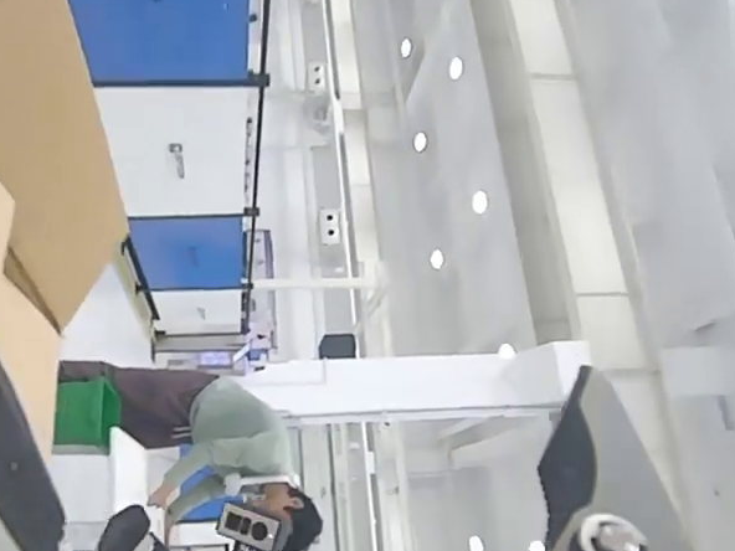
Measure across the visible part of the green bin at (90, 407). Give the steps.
True size ≈ 24.9 cm
Edge pixels: (85, 450), (90, 380)
Size in the image = √((90 - 85)² + (450 - 380)²) = 70 px
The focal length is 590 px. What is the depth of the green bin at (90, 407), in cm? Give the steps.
Distance = focal length · true size / size in the image = 590 · 24.9 / 70 = 209.9 cm
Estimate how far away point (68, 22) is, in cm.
36.7
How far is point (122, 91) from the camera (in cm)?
316.5
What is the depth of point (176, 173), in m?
3.89
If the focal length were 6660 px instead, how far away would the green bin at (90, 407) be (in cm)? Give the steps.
Distance = focal length · true size / size in the image = 6660 · 24.9 / 70 = 2369.1 cm
